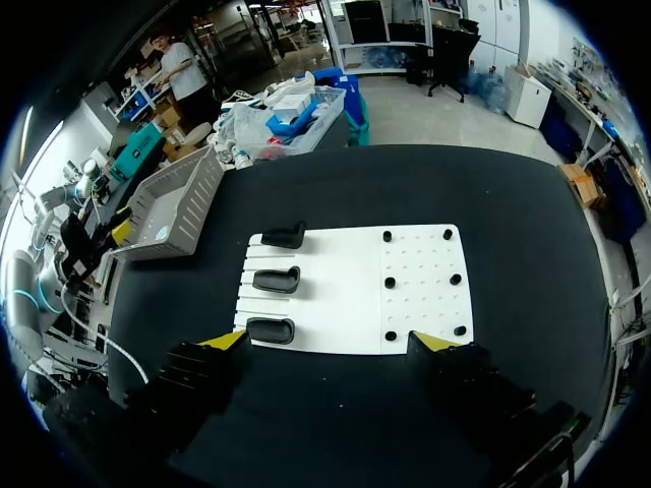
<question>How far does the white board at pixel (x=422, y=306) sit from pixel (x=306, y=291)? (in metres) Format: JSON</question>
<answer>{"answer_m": 0.140}</answer>
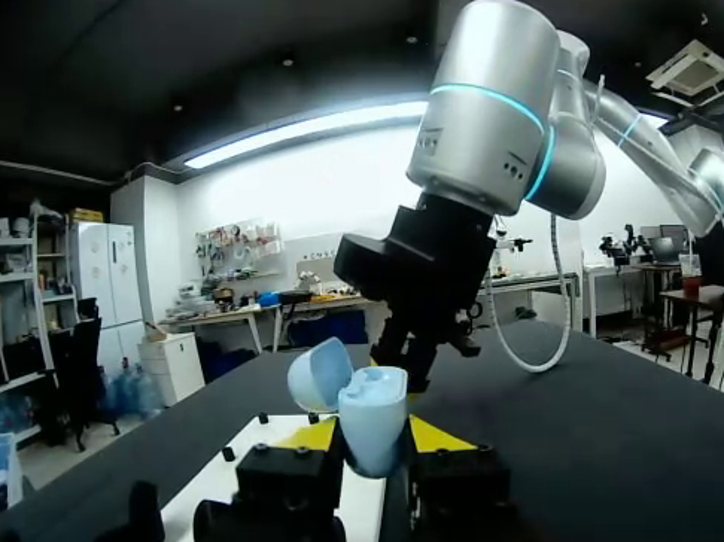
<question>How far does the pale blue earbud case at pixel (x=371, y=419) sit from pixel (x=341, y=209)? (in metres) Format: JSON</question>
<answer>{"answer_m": 3.181}</answer>
